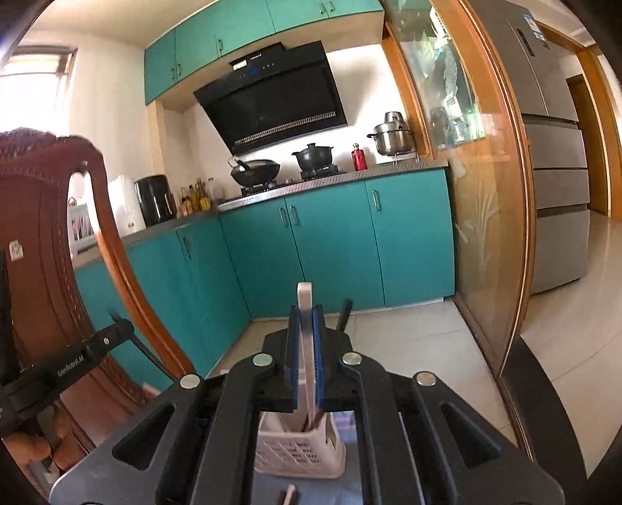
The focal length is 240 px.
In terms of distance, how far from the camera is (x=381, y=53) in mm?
1244

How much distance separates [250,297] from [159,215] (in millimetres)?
736

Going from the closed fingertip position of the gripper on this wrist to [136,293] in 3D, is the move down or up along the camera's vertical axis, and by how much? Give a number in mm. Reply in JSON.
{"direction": "down", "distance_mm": 29}

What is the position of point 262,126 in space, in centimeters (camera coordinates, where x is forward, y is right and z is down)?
(146.6, -31.2, -87.5)

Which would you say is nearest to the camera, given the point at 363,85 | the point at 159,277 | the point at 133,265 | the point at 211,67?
the point at 133,265

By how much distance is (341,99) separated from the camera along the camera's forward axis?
1423 millimetres

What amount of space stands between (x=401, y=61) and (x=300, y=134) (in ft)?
2.93

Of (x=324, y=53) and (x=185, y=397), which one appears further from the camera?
(x=324, y=53)

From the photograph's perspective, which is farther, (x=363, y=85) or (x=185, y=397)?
(x=363, y=85)

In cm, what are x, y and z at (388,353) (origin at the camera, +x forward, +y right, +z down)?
(98.3, 37.2, 46.1)

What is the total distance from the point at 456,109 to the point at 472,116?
151mm

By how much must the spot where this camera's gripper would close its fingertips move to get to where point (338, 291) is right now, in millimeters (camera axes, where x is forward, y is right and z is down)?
(1185, 172, 180)

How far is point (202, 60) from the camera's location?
1076mm

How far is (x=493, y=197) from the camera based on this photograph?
63.0 cm

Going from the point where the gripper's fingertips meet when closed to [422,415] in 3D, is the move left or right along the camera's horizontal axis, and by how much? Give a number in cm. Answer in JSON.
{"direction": "right", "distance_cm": 3.2}

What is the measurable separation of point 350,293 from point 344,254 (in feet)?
0.77

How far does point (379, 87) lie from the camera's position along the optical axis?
1.34m

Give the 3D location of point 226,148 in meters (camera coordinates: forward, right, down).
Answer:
(1.666, -0.635, -0.817)

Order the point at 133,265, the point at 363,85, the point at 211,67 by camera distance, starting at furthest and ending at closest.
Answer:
the point at 363,85 > the point at 211,67 > the point at 133,265

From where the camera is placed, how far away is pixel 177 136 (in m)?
1.60

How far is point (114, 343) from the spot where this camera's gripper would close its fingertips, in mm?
160

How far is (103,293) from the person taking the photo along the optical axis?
0.59 m

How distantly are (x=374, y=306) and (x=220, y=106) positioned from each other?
1612mm

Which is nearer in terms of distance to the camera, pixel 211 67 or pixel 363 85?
pixel 211 67

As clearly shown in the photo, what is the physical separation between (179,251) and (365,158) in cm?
127.9

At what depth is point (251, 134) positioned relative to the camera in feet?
4.98

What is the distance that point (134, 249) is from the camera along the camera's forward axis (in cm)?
74.7
